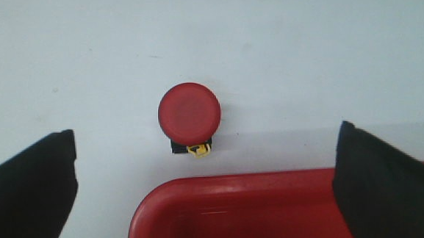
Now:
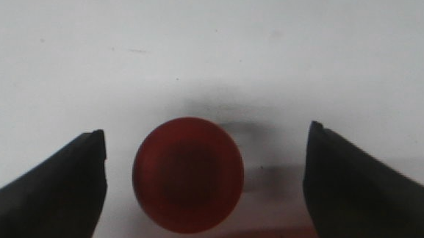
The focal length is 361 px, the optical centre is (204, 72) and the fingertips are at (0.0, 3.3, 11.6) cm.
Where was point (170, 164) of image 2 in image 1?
[179, 103]
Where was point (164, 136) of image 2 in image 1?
[175, 91]
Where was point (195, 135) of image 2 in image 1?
[193, 90]
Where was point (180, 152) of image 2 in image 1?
[185, 98]
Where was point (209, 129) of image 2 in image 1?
[201, 87]
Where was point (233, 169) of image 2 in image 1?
[214, 108]
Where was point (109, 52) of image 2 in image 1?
[135, 58]
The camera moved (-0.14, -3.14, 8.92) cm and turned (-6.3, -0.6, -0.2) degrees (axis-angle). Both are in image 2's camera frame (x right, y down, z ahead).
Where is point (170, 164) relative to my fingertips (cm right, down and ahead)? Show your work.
Same point in image 1: (179, 103)
Lens distortion: small
With the camera's turn undone = (179, 103) rotated by (6.3, 0.6, 0.2) degrees = (183, 63)
Parallax in y = 63 − 164 = -101 px
Pixels from centre = 63 − 72 = -9 px
Depth = (focal length × move down − pixels from centre × move ahead) ÷ parallax = (361 × (-3.14) − (-9) × 8.92) ÷ (-101) = (-1133.54 − (-80.28)) ÷ (-101) = -1053.26 ÷ (-101) = 10.4 cm
Right of the camera = (x − centre x) × depth ÷ focal length = (170 − 204) × 10.4 ÷ 361 = -1.0 cm
Down from the camera = (y − centre y) × depth ÷ focal length = (164 − 72) × 10.4 ÷ 361 = 2.7 cm
From the fingertips = (right, down, depth) − fingertips = (-1.0, 2.7, 10.4) − (0.0, 3.3, 11.6) = (-1.0, -0.6, -1.2) cm
Between the fingers? maybe
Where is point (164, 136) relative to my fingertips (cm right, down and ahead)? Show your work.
Same point in image 1: (175, 91)
Lens distortion: small
With the camera's turn undone = (175, 91) rotated by (6.3, 0.6, 0.2) degrees = (179, 51)
Parallax in y = 51 − 136 = -85 px
Pixels from centre = 51 − 72 = -21 px
Depth = (focal length × move down − pixels from centre × move ahead) ÷ parallax = (361 × (-3.14) − (-21) × 8.92) ÷ (-85) = (-1133.54 − (-187.32)) ÷ (-85) = -946.22 ÷ (-85) = 11.1 cm
Right of the camera = (x − centre x) × depth ÷ focal length = (164 − 204) × 11.1 ÷ 361 = -1.2 cm
Down from the camera = (y − centre y) × depth ÷ focal length = (136 − 72) × 11.1 ÷ 361 = 2.0 cm
From the fingertips = (right, down, depth) − fingertips = (-1.2, 2.0, 11.1) − (0.0, 3.3, 11.6) = (-1.2, -1.3, -0.5) cm
Between the fingers? maybe
